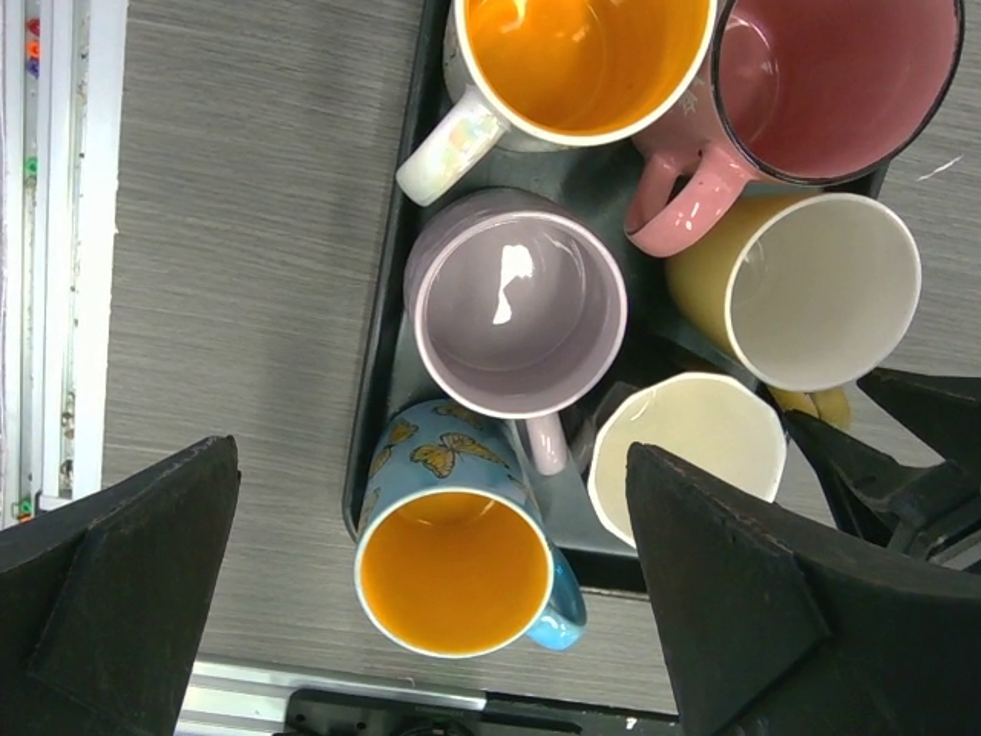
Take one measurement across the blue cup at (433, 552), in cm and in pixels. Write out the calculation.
Physical size ≈ 8.4 cm
Edges: (357, 589), (535, 505)
Size in pixels = sqrt((535 - 357)^2 + (589 - 505)^2) = 197 px
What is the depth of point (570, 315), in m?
0.353
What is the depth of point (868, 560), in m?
0.081
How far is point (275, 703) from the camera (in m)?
0.440
